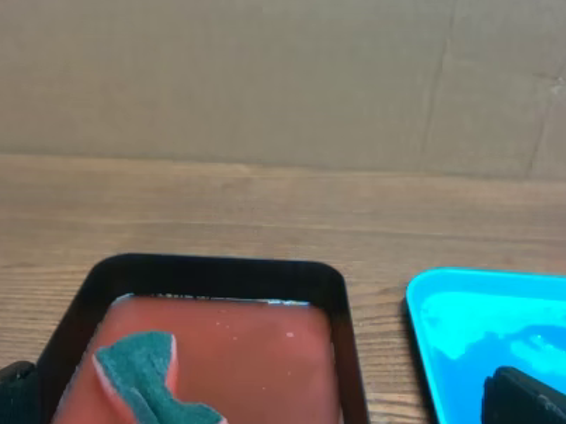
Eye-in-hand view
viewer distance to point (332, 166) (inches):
24
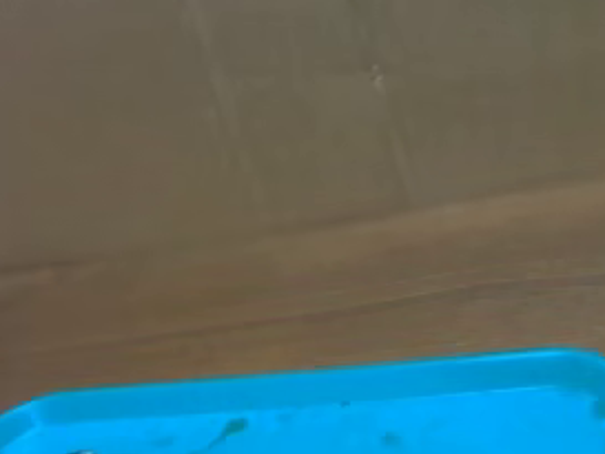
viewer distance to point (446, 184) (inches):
24
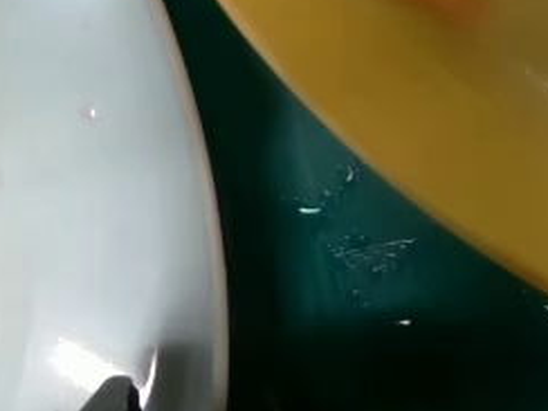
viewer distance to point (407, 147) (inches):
3
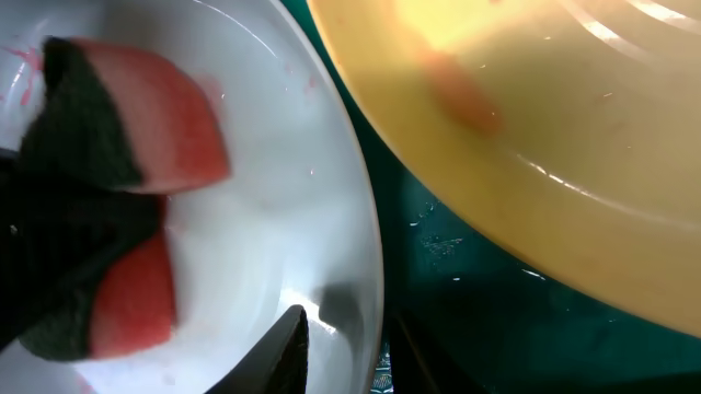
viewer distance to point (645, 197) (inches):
3
